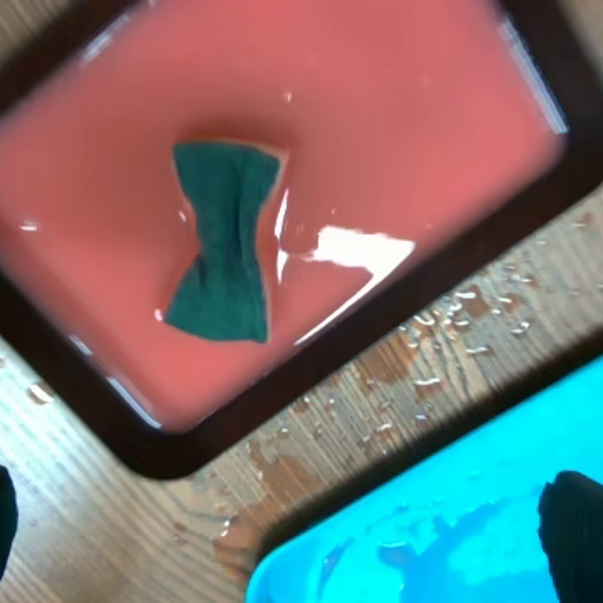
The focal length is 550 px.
How far does the arm still need to advance before the fingertips are even with the dark-rimmed red tray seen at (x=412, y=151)? I need it in centimeters.
19.0 centimeters

How distant is the dark green sponge from the gripper fingertips? I need it in centimeters.
16.0 centimeters

Hey, is the hand aimed at the dark-rimmed red tray to within about 4 centimeters?
nope

